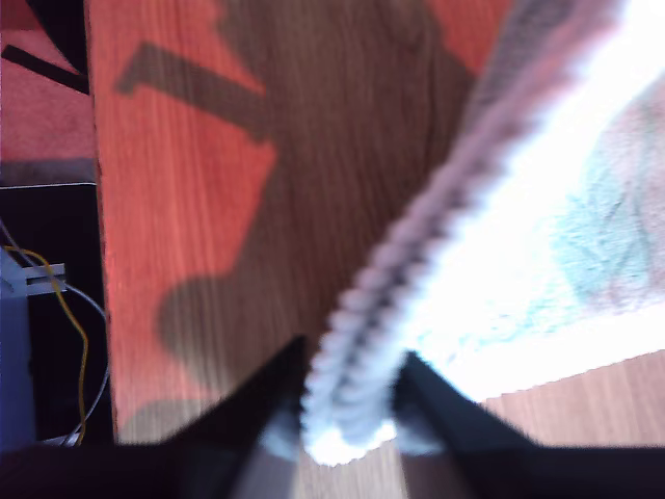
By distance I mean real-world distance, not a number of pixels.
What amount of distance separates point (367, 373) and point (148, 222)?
8.1 cm

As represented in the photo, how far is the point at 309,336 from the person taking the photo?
142 millimetres

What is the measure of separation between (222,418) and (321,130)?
10.3 cm

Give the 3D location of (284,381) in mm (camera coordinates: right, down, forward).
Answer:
(-12, 28, 102)

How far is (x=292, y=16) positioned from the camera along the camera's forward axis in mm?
165

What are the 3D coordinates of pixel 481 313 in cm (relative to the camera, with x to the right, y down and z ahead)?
(4.5, 1.9, 14.9)

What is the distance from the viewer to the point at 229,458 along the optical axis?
0.067 metres

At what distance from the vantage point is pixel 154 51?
0.148 metres

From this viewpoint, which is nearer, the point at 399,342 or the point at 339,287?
the point at 399,342

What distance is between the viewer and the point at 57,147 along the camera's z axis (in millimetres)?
783

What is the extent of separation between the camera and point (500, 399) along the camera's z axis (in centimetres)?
15.9

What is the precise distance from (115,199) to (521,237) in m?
0.128

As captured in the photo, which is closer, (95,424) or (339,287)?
(339,287)

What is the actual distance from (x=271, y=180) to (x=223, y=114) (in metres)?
0.026

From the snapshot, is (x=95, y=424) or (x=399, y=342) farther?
(x=95, y=424)

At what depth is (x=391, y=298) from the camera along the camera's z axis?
89 millimetres

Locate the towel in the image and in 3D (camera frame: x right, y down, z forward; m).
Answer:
[520, 282], at (0.060, 0.010, 0.156)

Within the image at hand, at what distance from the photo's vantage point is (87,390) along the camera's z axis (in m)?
0.633
